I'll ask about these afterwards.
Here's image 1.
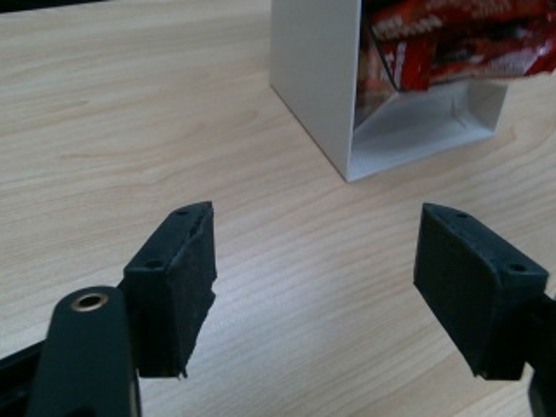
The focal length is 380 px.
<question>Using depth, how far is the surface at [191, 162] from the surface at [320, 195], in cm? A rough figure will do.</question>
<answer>About 9 centimeters</answer>
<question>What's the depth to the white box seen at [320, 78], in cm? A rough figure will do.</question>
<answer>About 24 centimeters</answer>
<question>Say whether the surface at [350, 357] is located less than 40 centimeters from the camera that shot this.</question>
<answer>Yes</answer>
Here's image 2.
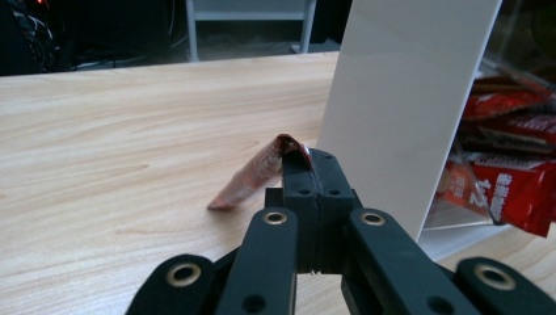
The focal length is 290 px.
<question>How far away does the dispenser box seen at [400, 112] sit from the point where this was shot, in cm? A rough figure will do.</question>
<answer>About 16 centimeters</answer>
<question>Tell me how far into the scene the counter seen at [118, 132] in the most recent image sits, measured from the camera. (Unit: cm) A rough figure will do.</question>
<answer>About 26 centimeters</answer>
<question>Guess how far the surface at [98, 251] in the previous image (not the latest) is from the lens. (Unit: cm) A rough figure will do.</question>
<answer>About 21 centimeters</answer>
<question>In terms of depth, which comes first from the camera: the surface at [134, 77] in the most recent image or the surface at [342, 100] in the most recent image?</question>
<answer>The surface at [342, 100] in the most recent image</answer>
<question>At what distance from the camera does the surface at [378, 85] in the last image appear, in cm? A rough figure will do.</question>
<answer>About 17 centimeters</answer>
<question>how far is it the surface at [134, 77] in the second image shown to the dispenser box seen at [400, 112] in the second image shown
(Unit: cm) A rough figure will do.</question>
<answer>About 30 centimeters</answer>
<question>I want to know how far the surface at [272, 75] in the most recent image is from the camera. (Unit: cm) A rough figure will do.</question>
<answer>About 37 centimeters</answer>
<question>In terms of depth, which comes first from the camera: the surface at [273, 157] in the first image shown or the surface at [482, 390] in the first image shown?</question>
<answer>The surface at [482, 390] in the first image shown</answer>
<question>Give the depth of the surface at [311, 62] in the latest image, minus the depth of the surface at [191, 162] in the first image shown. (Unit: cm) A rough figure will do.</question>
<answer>16 centimeters</answer>
